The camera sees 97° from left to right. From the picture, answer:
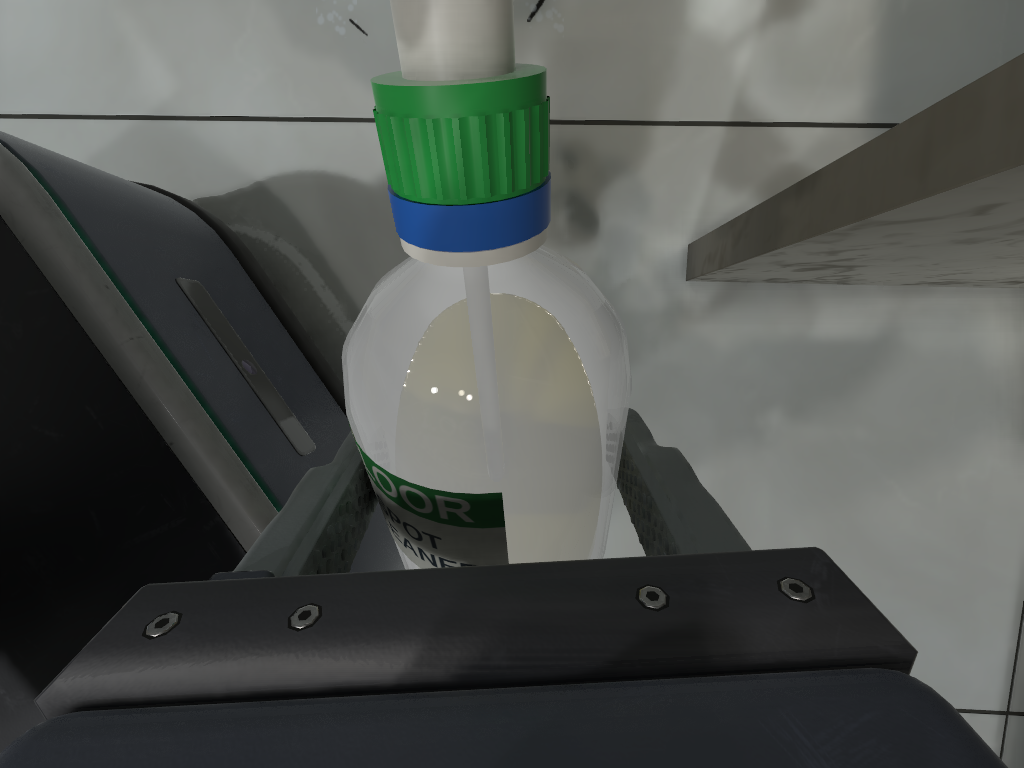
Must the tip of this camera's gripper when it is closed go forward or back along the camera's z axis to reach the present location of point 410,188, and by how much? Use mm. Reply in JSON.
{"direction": "back", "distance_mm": 76}

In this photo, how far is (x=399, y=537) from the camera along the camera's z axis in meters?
0.134

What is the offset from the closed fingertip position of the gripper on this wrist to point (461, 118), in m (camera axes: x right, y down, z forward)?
(-0.003, -0.064, -0.087)

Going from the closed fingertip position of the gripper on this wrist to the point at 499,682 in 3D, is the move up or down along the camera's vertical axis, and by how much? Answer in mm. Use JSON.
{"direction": "down", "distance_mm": 17}

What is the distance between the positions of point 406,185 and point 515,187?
21 mm

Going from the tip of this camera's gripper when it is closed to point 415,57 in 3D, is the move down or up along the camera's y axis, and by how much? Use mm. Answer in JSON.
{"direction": "up", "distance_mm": 75}

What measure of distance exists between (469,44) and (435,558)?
0.116 m

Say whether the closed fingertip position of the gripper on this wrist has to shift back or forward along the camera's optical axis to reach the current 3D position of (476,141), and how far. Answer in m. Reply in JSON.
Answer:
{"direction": "back", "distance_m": 0.085}

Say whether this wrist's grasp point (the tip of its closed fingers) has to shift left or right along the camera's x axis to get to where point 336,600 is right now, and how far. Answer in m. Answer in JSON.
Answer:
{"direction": "left", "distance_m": 0.021}

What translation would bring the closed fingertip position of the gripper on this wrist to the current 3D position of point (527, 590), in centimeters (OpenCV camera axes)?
(0.8, 1.1, -9.4)

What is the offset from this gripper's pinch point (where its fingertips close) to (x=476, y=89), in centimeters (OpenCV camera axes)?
(0.0, -6.7, -8.9)

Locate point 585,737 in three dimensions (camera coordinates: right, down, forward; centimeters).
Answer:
(0.8, 3.8, 4.9)

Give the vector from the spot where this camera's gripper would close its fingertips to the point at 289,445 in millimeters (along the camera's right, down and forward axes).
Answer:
(-139, 20, 133)

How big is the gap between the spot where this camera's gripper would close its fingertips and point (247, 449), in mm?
175

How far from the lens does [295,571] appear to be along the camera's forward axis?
93mm

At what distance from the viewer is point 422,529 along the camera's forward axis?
0.118m

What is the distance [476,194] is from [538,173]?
0.014m

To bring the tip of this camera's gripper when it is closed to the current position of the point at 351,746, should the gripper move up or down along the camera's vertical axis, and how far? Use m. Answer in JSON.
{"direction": "down", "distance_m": 0.019}

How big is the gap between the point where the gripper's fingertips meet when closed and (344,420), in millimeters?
261

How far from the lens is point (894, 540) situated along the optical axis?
1.565 feet
